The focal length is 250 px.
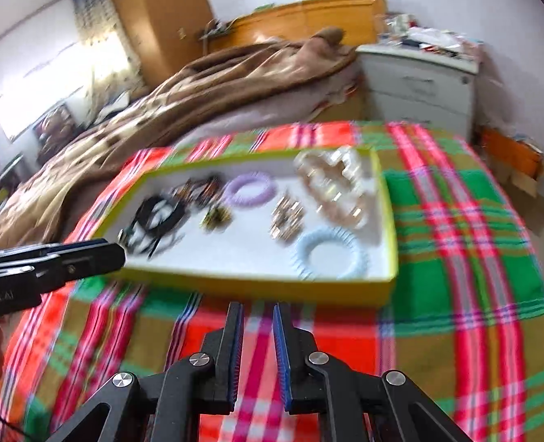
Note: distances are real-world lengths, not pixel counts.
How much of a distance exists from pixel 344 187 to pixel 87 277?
0.182 meters

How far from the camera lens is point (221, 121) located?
0.556m

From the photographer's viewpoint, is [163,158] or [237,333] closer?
[237,333]

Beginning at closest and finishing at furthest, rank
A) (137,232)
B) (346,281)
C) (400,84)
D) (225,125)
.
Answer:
(346,281) → (137,232) → (225,125) → (400,84)

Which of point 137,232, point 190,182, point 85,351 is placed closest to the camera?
point 85,351

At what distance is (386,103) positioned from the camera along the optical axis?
0.722 m

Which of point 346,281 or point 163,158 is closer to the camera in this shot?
point 346,281

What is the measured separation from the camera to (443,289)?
13.8 cm

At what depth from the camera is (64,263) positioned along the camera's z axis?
0.101 meters

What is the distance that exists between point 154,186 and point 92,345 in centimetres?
21.6

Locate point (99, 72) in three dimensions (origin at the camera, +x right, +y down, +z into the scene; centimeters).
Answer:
(-159.3, -149.9, 166.9)

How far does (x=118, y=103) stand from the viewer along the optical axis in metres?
1.846

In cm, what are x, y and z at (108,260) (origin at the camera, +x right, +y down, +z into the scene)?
(-9.9, 2.2, 12.9)

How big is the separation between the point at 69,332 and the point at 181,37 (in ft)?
6.924

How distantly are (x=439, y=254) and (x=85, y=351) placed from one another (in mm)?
303

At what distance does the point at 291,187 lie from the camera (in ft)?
0.818

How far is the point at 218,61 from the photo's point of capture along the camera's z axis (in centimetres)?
118.4

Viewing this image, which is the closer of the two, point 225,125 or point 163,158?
point 163,158

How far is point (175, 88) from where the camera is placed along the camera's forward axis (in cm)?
112.7

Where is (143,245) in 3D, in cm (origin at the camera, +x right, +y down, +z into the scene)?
(-13.1, 2.3, 23.3)

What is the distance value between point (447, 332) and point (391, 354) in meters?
0.041

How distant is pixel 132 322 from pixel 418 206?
0.868 ft

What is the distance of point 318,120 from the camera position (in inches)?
28.39
